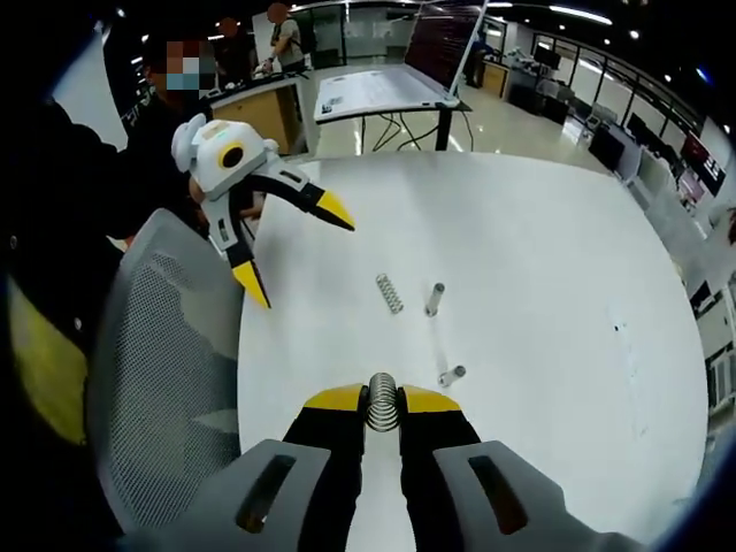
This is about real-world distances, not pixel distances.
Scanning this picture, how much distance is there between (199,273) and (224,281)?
44 mm

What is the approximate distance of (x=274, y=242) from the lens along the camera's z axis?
36.1 cm

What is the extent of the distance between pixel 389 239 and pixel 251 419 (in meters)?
0.307

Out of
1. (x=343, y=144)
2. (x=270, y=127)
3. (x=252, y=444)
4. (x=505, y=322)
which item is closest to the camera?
(x=252, y=444)

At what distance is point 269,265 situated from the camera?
1.107ft

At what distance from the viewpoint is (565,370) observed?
240 millimetres

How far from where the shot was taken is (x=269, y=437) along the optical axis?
0.702 ft

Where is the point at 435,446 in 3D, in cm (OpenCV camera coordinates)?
(1.8, 5.1, 6.1)

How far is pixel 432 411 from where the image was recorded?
0.270ft

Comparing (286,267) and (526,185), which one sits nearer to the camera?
(286,267)

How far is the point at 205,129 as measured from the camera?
0.147 metres

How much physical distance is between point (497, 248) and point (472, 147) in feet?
7.253

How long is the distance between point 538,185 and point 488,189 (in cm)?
16.2

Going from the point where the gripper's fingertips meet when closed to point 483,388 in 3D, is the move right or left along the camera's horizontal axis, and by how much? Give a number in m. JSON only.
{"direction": "right", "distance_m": 0.117}

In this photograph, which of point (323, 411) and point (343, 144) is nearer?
point (323, 411)

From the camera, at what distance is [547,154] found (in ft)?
6.925

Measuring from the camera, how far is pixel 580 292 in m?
0.300

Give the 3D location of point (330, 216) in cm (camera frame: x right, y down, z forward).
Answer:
(-4.8, -6.6, 24.0)

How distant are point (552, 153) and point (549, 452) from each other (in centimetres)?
332.8

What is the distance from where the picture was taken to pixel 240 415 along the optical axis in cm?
22.5

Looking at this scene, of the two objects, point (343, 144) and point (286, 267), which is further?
point (343, 144)

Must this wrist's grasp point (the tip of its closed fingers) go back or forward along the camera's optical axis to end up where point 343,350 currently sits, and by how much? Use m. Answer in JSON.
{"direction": "forward", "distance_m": 0.146}

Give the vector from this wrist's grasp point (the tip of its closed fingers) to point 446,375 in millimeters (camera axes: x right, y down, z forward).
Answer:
(67, 35, 103)

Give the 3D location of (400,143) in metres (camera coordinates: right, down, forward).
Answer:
(0.215, -1.275, 1.991)

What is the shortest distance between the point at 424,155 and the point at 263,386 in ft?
1.743

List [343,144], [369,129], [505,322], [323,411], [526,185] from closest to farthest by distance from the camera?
[323,411]
[505,322]
[526,185]
[343,144]
[369,129]

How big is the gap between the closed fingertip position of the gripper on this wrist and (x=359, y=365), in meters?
0.142
